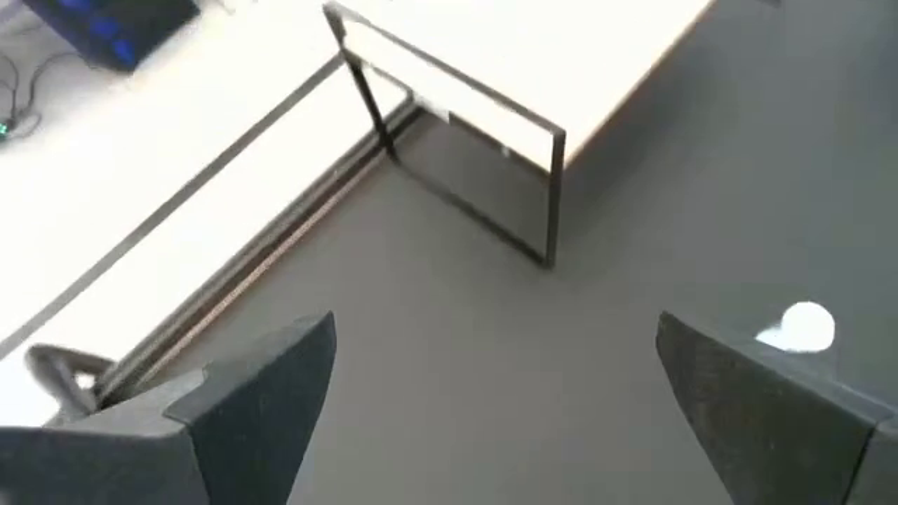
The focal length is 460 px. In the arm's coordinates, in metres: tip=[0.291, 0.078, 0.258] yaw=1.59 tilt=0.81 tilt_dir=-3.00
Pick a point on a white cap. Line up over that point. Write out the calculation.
White cap: pixel (803, 326)
Going straight down, the gripper lands at: (509, 432)
Gap right in the picture ≈ 0.191 m
Gap up in the picture ≈ 0.055 m
Picture right, in the arm's axes = (cos(yaw), sin(yaw)) = (cos(1.59), sin(1.59)) = (-0.019, 1.000)
Picture up, in the arm's axes = (-sin(yaw), cos(yaw)) = (-1.000, -0.019)
Move = gap right * picture right + gap up * picture up = 0.191 * (-0.019, 1.000) + 0.055 * (-1.000, -0.019) = (-0.059, 0.190) m
Target = tip + move = (0.291, 0.078) + (-0.059, 0.190) = (0.232, 0.268) m
Distance to move = sqrt((-0.059)^2 + 0.190^2) = 0.199 m
Lined up before the move (within 0.02 m)? 0.199 >= 0.02, so no
